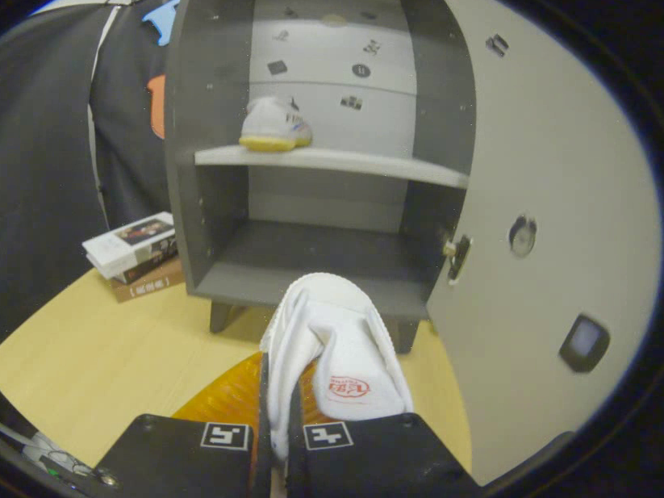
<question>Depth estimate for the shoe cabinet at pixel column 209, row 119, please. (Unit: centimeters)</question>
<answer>The depth is 30.2 cm.</answer>
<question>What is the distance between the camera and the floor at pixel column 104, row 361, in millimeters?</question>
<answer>It's roughly 264 mm from the lens.</answer>
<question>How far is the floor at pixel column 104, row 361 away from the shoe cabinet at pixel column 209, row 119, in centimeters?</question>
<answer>Roughly 48.4 cm in a straight line.</answer>
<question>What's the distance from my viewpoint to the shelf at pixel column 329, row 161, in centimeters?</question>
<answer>Around 28.7 cm.</answer>
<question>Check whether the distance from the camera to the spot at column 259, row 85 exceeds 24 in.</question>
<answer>No</answer>
